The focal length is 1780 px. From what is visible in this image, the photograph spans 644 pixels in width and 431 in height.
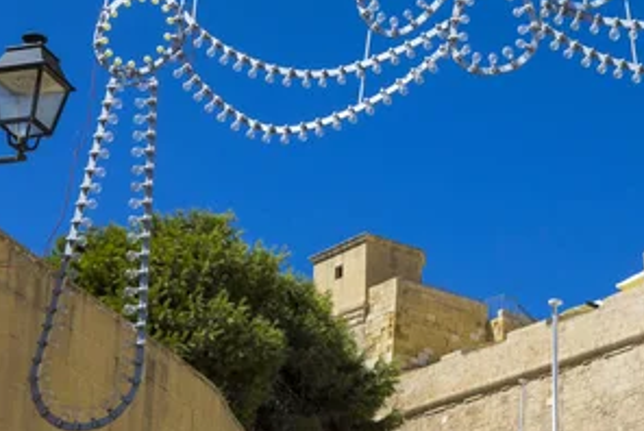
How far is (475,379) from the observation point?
2527cm

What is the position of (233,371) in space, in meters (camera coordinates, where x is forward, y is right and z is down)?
(17.67, -0.86, 1.53)

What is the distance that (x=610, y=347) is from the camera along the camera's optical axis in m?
23.3

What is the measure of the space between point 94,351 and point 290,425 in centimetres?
844

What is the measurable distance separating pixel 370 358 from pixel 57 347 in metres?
18.1

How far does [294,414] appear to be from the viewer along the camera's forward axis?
61.7 feet

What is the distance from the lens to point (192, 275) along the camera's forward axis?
1850 cm

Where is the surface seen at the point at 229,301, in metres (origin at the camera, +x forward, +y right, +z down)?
(18.30, -0.94, 0.88)

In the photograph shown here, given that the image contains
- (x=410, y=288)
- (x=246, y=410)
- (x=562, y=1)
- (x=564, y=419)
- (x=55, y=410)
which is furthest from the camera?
(x=410, y=288)

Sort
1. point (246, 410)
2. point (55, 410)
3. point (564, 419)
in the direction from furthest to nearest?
1. point (564, 419)
2. point (246, 410)
3. point (55, 410)

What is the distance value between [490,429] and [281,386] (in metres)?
6.23

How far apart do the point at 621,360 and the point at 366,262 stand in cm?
687

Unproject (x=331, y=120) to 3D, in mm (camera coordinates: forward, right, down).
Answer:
(8571, 47, -456)

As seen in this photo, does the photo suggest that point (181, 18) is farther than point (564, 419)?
No

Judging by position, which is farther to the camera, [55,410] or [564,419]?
[564,419]

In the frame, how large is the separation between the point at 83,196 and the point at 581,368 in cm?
1604

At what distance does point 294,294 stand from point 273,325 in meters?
1.31

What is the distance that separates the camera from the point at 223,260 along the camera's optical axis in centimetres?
1879

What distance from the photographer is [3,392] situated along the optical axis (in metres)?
9.19

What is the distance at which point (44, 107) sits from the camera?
768 centimetres

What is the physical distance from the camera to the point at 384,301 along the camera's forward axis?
28.5 m

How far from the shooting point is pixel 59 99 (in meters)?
7.70

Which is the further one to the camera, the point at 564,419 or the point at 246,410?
the point at 564,419
